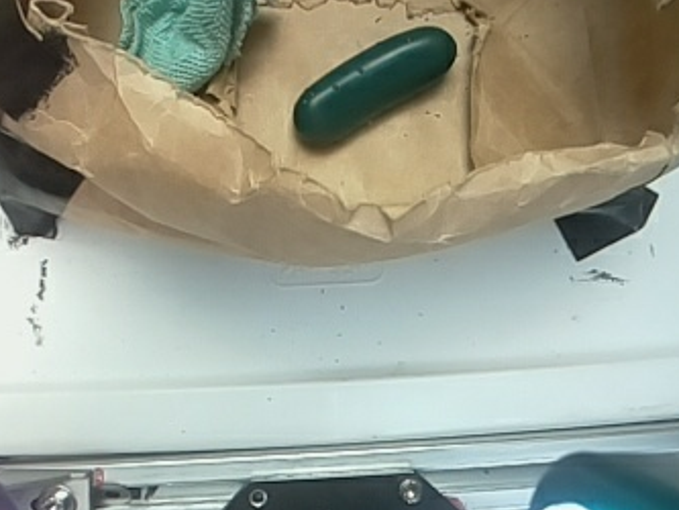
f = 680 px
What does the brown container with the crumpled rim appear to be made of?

It appears to be made of brown paper.

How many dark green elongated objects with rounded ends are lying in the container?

There is one such object in the container.

Please report the distance between the lens and the cucumber toy at 376,86. (in cm) No need to be exact. Format: JSON

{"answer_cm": 28}

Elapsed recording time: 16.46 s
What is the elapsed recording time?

The elapsed recording time is 16.46 s.

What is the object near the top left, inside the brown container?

A teal textured cloth

What is the depth value of point 188,5 in cm? No need to be exact. Format: JSON

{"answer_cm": 26}

